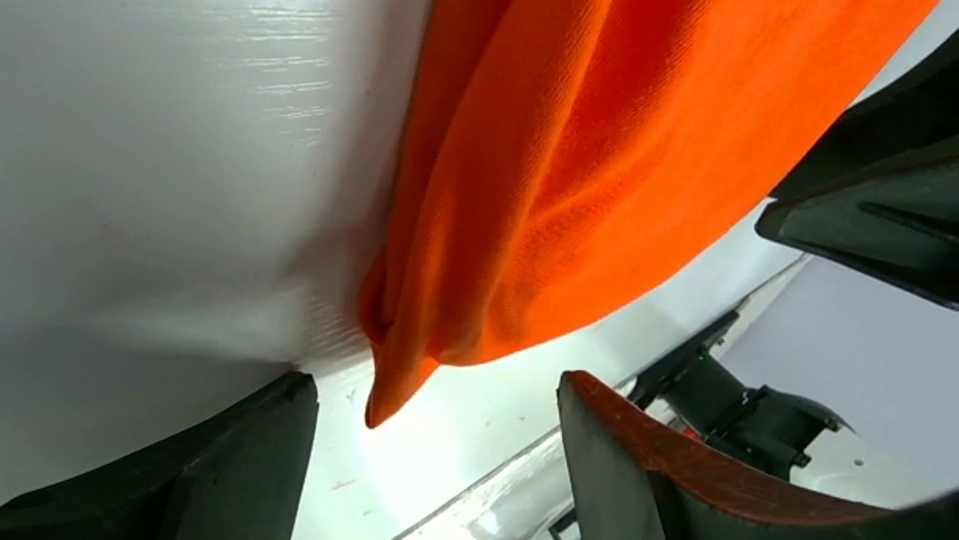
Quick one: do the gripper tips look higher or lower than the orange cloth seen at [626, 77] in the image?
The gripper tips are lower in the image.
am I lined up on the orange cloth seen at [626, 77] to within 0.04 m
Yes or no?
No.
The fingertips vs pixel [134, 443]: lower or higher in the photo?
The fingertips are higher in the photo.
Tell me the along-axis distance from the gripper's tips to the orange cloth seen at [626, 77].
Estimated 0.012 m.
